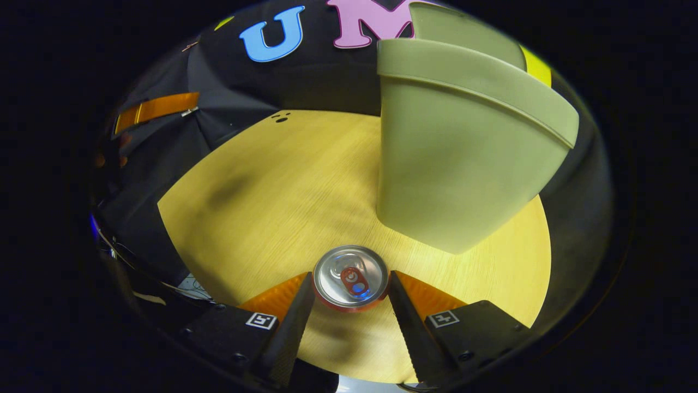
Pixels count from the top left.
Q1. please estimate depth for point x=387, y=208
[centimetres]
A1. approximately 23.8 centimetres

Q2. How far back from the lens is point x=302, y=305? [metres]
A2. approximately 0.097 metres

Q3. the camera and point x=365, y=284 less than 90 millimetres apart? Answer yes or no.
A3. no

